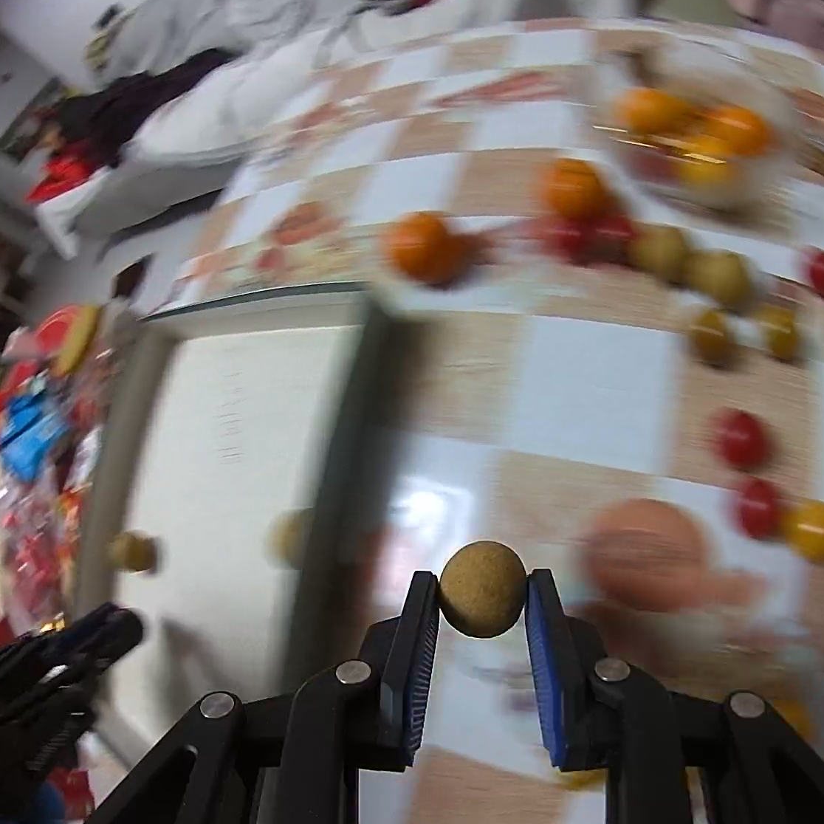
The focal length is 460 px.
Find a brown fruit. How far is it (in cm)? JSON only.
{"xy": [482, 589], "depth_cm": 10.8}
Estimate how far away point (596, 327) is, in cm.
18.5
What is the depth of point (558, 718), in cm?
6.7
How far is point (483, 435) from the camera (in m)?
0.188
